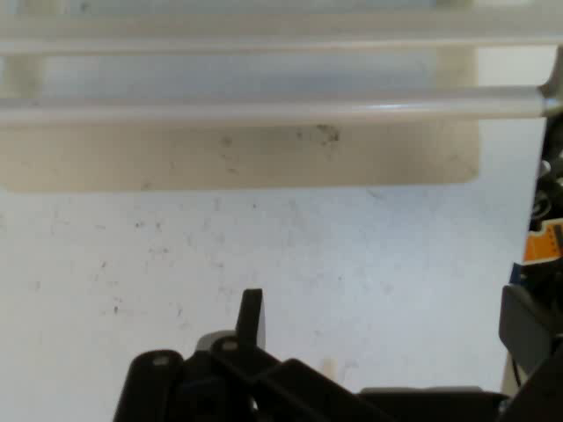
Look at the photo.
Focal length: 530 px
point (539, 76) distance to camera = 41 centimetres
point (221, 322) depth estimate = 44 centimetres
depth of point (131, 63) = 41 centimetres
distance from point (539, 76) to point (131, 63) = 31 centimetres
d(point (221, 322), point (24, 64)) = 25 centimetres
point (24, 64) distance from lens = 41 centimetres
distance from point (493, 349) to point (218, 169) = 27 centimetres
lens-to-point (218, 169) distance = 42 centimetres
